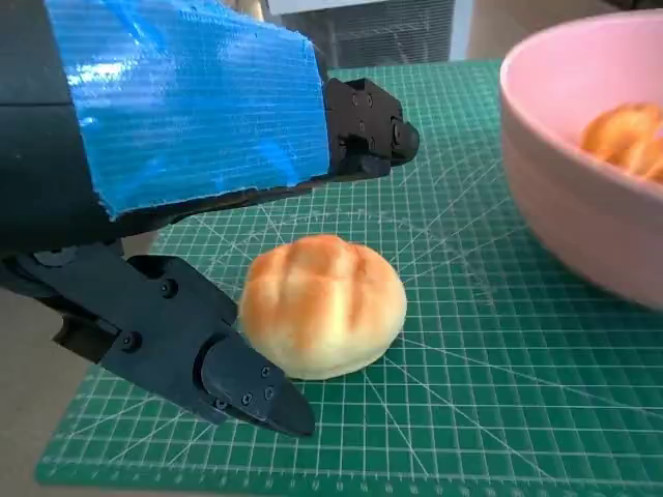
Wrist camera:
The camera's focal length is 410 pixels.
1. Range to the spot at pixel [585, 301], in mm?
211
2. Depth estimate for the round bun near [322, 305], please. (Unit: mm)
168
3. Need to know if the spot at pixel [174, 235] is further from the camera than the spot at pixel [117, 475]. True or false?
true
